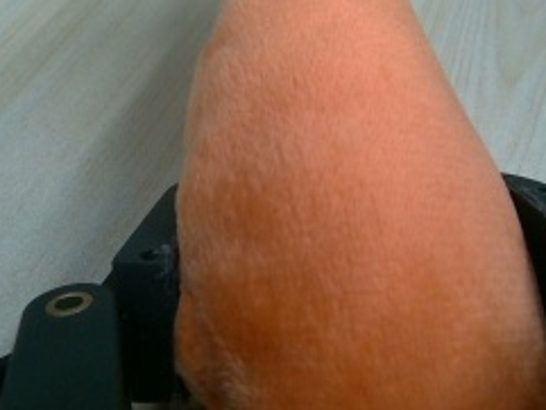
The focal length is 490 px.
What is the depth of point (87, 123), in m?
0.12
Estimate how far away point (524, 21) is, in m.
0.19
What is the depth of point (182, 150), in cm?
12.4
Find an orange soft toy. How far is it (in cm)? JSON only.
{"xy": [363, 340], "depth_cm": 6.0}
